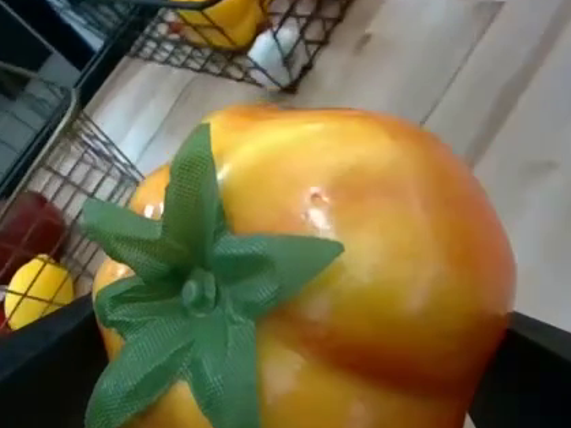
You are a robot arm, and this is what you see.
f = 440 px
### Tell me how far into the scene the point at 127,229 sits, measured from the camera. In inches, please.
2.8

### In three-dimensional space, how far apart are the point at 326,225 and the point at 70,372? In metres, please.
0.056

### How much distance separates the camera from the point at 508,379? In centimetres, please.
8.7

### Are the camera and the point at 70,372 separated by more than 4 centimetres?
yep

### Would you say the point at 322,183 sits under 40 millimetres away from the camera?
nope

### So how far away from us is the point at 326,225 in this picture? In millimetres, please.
69

